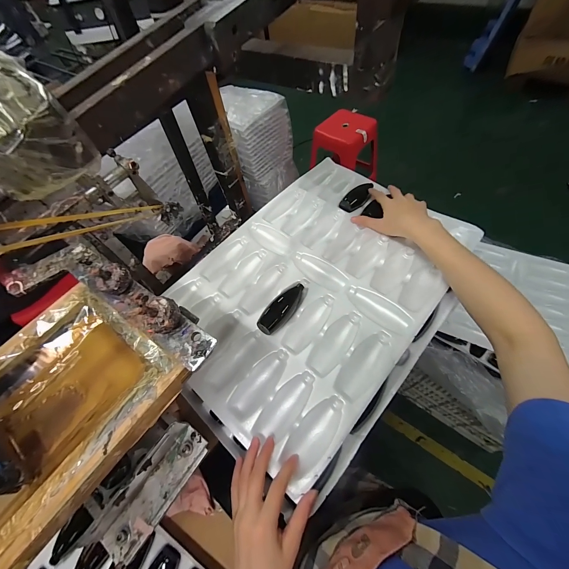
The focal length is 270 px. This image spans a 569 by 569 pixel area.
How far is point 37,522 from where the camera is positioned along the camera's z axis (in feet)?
0.591

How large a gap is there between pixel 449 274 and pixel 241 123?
4.582 feet

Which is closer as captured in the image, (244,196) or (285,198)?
(285,198)

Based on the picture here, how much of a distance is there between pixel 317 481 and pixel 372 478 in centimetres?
29.7

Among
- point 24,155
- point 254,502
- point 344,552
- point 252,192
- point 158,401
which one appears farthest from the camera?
point 252,192

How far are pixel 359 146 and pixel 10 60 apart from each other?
1.627m

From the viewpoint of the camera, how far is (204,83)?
0.436 m

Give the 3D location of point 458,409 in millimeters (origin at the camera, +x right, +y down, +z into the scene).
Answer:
(649, 467, 997)

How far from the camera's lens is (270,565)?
0.273 metres

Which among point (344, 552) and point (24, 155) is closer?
point (24, 155)

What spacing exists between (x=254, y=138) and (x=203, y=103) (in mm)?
1164

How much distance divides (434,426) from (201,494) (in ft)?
3.796

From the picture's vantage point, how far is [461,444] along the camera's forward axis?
45.20 inches

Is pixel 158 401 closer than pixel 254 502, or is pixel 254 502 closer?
pixel 158 401

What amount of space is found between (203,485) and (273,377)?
216 mm

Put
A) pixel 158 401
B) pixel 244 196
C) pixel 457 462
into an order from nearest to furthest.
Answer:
pixel 158 401 < pixel 244 196 < pixel 457 462

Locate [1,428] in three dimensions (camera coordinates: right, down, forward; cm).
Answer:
(-24.5, 12.5, 23.2)

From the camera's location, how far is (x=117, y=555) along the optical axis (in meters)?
0.291

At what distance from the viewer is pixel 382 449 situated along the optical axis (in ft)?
3.264

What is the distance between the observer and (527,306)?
33.1 cm

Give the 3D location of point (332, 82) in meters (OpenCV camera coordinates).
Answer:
(0.051, -0.217, 0.287)

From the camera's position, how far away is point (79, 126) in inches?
7.09

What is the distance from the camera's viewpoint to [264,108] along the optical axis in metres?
1.479
